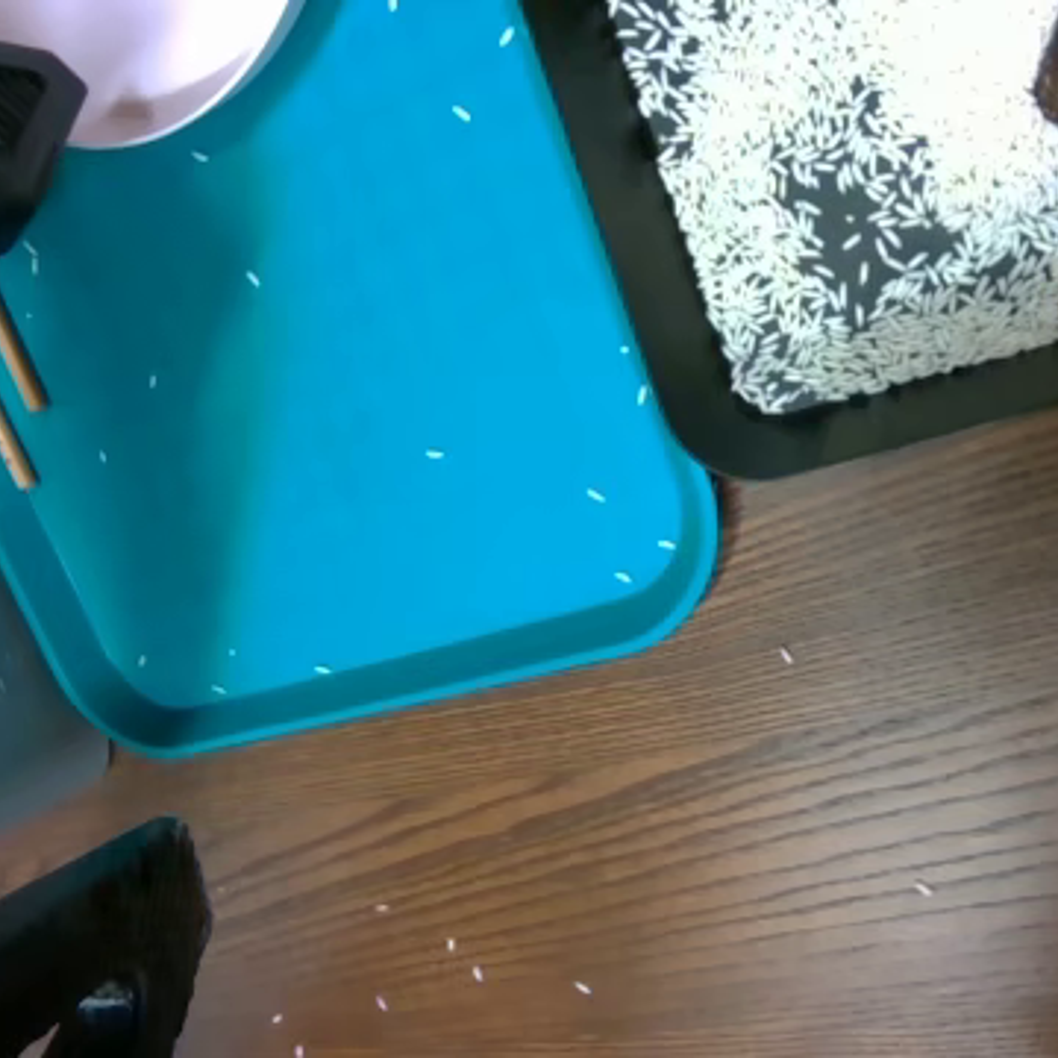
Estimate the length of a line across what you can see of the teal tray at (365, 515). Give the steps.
True size ≈ 21.0 cm
Opposite edges: (188, 130), (420, 702)
Size in the image = √((420 - 188)² + (702 - 130)²) = 617 px
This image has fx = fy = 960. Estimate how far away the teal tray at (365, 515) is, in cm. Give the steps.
Distance = focal length · true size / size in the image = 960 · 21.0 / 617 = 32.7 cm
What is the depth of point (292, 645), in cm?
37.1
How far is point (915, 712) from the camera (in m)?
0.304
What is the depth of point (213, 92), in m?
0.293
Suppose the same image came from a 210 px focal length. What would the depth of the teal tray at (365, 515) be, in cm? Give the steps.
Distance = focal length · true size / size in the image = 210 · 21.0 / 617 = 7.1 cm
